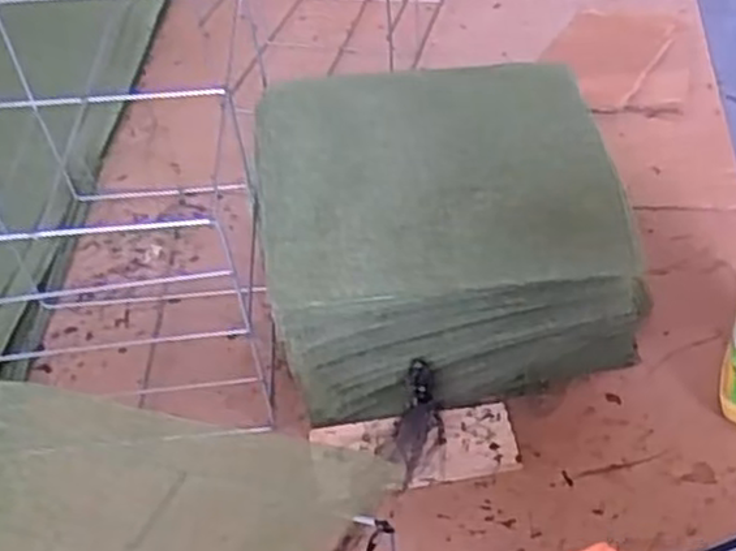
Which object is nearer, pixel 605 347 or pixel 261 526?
pixel 261 526

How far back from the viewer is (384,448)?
85.4cm

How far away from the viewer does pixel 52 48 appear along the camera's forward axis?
4.499ft

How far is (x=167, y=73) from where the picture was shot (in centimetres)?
148.1

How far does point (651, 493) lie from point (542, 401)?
0.147 m

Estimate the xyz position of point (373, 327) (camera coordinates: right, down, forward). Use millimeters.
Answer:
(6, 48, 826)

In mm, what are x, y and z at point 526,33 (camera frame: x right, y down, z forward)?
(272, -411, 1518)

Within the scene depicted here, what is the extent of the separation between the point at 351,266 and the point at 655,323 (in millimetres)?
375

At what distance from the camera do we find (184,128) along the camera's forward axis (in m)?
1.350

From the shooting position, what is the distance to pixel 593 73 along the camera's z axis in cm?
135.1

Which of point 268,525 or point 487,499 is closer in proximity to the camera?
point 268,525

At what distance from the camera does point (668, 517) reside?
2.573ft

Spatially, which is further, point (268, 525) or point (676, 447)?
point (676, 447)

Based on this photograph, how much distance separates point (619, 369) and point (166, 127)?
76.1cm

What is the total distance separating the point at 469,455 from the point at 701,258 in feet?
1.347

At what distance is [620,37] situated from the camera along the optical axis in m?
1.436

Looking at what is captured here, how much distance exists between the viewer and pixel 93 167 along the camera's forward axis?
122.7 cm

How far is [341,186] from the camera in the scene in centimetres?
85.2

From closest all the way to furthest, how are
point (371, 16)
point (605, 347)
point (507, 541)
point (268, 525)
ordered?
point (268, 525), point (507, 541), point (605, 347), point (371, 16)

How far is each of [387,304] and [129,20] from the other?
78.4 cm

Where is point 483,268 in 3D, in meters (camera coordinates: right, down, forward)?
(0.103, -0.006, 0.781)

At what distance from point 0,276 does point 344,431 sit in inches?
17.15

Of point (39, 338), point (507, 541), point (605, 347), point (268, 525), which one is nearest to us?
point (268, 525)
